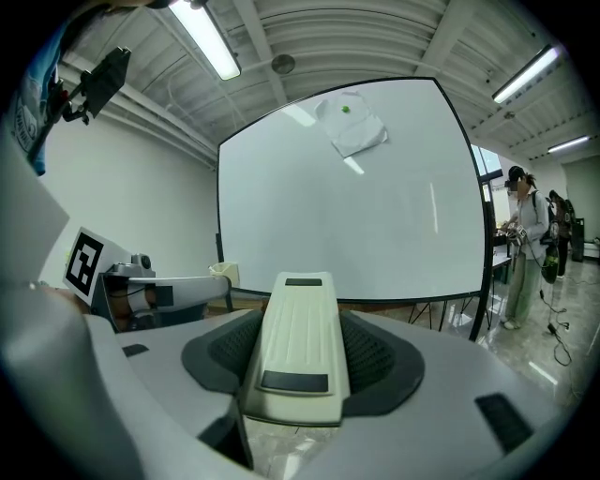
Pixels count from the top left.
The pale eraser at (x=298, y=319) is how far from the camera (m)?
0.08 m
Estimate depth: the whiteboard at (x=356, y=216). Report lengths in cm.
46 cm
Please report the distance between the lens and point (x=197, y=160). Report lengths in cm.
191 cm
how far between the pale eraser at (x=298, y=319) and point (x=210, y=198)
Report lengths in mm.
2885 mm
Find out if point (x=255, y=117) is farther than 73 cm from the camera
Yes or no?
Yes
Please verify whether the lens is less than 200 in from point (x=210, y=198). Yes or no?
Yes
